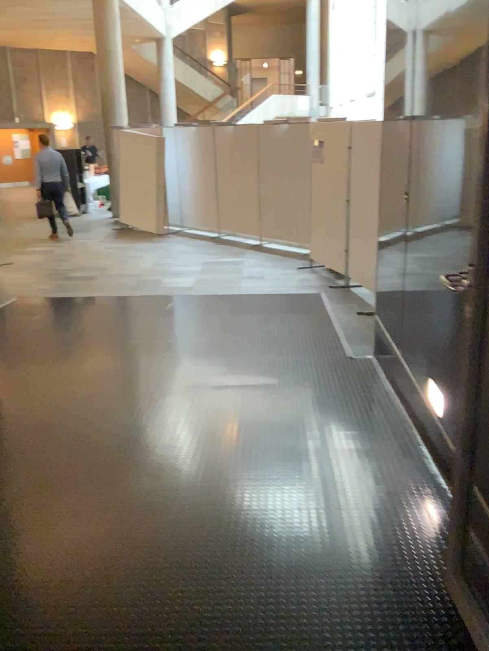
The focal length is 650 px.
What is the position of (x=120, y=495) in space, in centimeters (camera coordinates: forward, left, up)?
(295, 56, -77)

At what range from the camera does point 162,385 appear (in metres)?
4.47

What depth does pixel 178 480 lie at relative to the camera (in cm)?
308

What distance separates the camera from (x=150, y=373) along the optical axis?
4.69m

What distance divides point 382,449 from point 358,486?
443 millimetres

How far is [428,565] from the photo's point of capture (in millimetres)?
2356

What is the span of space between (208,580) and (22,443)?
5.48ft

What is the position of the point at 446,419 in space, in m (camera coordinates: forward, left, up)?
(1.99, -0.62, -0.29)

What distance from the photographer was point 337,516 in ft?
8.92

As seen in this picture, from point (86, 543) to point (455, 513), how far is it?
4.65 ft

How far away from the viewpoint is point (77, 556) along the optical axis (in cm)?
248

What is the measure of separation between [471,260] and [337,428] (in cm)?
202

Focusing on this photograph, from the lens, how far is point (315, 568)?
237 centimetres

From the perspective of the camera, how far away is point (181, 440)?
3554 millimetres

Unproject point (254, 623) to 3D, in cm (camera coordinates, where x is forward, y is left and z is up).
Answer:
(209, -3, -96)

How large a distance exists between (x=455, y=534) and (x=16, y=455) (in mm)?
2317

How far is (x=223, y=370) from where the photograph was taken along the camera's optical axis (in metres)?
4.72
